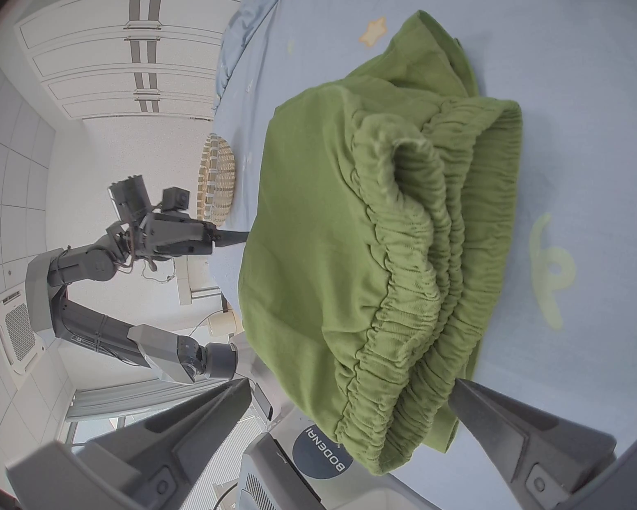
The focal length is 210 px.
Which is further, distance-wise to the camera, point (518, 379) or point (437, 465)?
point (437, 465)

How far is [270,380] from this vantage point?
355mm

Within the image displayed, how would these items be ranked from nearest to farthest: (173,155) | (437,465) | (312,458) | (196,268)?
(437,465), (312,458), (173,155), (196,268)

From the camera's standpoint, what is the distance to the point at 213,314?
3.441m

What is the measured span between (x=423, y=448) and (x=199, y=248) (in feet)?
1.138

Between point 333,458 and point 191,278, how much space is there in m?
3.678

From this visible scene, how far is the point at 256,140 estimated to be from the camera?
38.5 cm

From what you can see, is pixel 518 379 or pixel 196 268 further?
pixel 196 268

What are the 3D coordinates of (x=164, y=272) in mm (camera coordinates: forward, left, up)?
(2948, 2412, -215)

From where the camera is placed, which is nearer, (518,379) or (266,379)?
(518,379)

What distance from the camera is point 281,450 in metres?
0.202

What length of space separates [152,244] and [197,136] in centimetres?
348.9

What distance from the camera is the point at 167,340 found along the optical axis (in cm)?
37.0

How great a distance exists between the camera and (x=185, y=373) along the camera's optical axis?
14.40 inches

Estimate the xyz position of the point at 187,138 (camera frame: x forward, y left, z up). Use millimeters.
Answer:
(2692, 1919, 1711)

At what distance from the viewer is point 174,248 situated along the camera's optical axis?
9.97 inches

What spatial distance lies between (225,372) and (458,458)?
1.509 feet

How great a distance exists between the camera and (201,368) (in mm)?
389

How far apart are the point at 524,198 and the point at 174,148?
12.157 ft

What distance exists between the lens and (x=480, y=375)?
0.090 meters

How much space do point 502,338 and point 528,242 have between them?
0.052 metres

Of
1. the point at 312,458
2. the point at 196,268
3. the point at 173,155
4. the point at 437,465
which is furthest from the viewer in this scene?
the point at 196,268

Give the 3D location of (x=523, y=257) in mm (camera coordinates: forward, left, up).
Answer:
(76, -99, 1)
